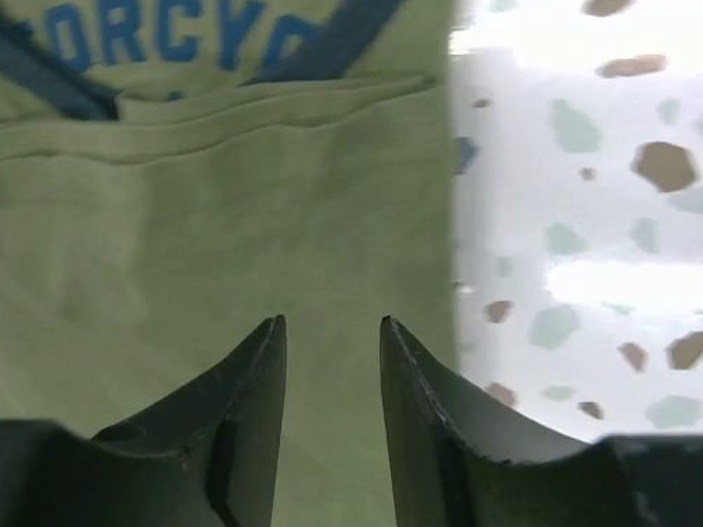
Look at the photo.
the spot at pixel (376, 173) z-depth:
20.3 centimeters
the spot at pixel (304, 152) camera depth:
19.8 centimeters
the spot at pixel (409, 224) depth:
20.9 centimeters
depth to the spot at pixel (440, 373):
10.2 centimeters
